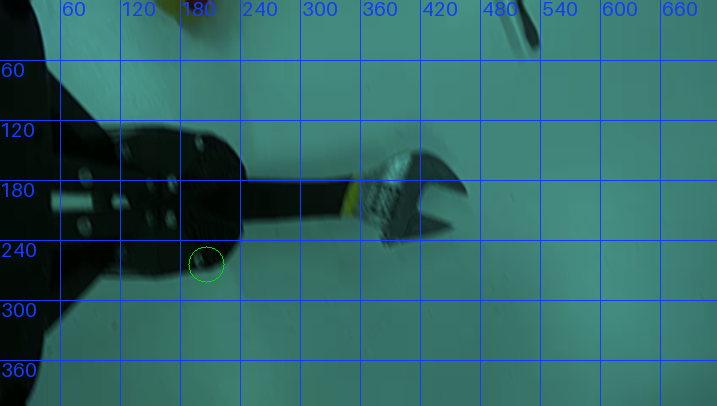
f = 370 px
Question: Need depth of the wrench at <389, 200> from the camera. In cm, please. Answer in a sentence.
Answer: The image puts the wrench at <389, 200> at a depth of 19.6 cm.

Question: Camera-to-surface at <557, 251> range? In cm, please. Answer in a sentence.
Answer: The distance from the camera to the surface at <557, 251> is 25.1 cm.

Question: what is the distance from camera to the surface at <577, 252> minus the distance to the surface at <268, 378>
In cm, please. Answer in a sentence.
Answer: Behind the surface at <268, 378>, at a greater camera distance, sits the surface at <577, 252>, by 3.4 cm.

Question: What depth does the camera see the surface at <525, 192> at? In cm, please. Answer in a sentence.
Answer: The distance from the camera to the surface at <525, 192> is 24.4 cm.

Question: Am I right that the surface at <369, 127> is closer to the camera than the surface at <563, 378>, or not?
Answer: yes

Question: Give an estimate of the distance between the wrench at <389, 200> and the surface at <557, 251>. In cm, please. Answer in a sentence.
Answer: The actual distance between the wrench at <389, 200> and the surface at <557, 251> is close to 13.7 cm.

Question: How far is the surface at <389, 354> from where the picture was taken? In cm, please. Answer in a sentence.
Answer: The depth of the surface at <389, 354> is 23.4 cm.

